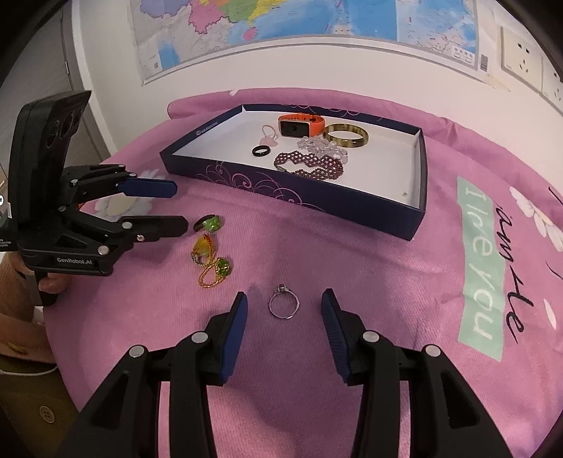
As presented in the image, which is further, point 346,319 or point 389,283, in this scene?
point 389,283

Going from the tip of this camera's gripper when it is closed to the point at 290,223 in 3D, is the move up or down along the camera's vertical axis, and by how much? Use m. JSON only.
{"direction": "up", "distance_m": 0.053}

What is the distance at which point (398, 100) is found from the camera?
0.849ft

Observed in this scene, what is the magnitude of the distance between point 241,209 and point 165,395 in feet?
0.516

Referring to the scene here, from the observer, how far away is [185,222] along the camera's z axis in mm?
151

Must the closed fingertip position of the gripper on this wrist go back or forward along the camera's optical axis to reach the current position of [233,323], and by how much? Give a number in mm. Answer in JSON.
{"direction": "back", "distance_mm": 39}

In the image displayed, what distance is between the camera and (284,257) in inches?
5.88

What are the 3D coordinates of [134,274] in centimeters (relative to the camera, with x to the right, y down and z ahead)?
(-12.6, 2.6, 15.1)

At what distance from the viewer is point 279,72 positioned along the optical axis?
0.323m

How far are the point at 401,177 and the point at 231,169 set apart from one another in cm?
17.2

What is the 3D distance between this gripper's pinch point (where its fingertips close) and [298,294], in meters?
0.010

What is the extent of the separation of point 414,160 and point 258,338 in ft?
0.833

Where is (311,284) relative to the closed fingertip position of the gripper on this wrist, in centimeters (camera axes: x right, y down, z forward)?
(1.7, -1.1, 0.5)

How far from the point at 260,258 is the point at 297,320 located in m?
0.052

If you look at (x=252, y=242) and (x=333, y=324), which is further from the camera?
(x=252, y=242)

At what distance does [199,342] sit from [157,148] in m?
0.389

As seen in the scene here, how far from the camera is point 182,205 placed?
0.200m

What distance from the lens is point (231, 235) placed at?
0.548 ft

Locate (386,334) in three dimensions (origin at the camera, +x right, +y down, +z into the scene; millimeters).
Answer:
(60, 52, 107)

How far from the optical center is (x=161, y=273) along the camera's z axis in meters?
0.150

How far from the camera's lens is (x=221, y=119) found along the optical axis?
29.8cm

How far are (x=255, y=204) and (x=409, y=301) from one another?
14.4cm

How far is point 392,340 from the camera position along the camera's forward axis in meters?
0.104

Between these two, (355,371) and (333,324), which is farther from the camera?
(333,324)

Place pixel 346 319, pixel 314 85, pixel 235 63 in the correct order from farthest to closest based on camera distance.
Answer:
pixel 235 63 → pixel 314 85 → pixel 346 319

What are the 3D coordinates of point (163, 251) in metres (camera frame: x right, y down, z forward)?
(-0.102, 0.006, 0.165)

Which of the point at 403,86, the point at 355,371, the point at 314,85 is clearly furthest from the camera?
the point at 314,85
